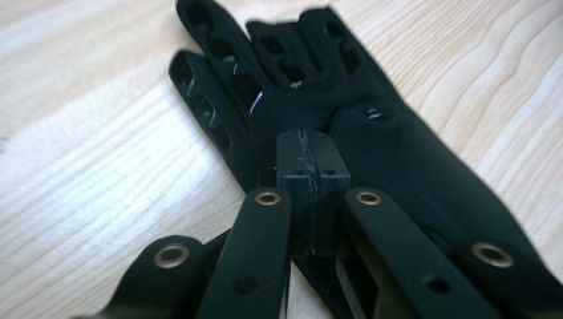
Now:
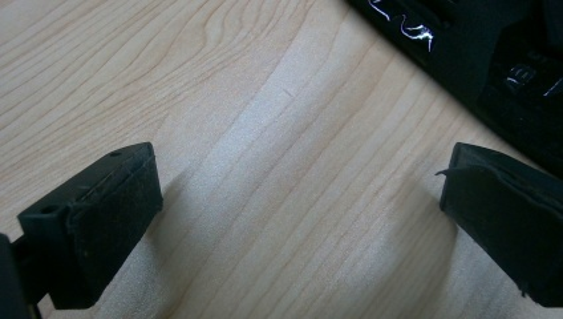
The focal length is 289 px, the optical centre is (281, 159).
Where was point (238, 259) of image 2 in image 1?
out of view
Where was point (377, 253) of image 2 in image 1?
out of view
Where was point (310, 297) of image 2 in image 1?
out of view
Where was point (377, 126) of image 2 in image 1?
hidden
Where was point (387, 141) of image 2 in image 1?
hidden
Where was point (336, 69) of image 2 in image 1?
hidden
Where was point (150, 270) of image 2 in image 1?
out of view
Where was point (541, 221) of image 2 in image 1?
on the gripper
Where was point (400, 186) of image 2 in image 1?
out of view
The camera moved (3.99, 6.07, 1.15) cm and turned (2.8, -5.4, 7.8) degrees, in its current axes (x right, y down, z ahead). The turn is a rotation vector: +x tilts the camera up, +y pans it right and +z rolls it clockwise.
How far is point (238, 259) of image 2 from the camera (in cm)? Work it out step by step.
Match in image 1: out of view, so can't triangulate
Depth by eye ≈ 8.9 cm
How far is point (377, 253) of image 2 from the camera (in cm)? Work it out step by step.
Match in image 1: out of view, so can't triangulate
Depth by eye ≈ 9.0 cm
